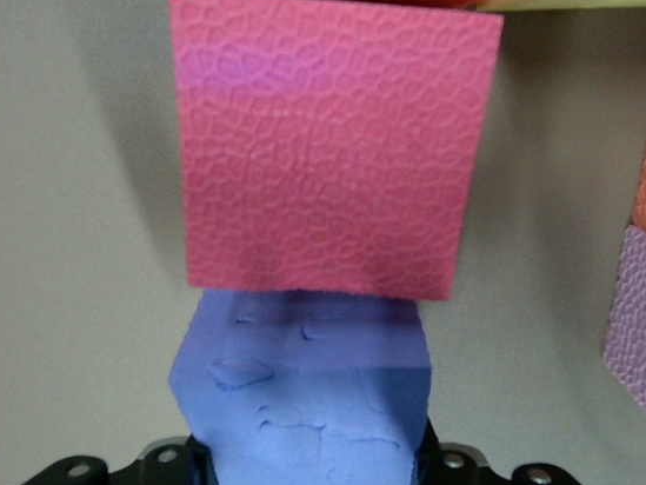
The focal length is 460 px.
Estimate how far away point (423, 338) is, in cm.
11.3
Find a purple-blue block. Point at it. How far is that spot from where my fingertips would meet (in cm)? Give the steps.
Where the fingertips would meet: pixel (319, 430), depth ≈ 16.4 cm
Purple-blue block: pixel (301, 387), depth ≈ 10.9 cm
Ahead = object depth - fingertip depth = 10.9 - 16.4 = -5.5 cm
Right of the fingertips ≈ -0.1 cm
Down from the fingertips ≈ -3.1 cm
Distance = √(ahead² + right² + down²) = √((-5.5)² + (-0.1)² + (-3.1)²) = 6.3 cm
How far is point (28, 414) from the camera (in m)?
0.189
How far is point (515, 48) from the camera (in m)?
0.135
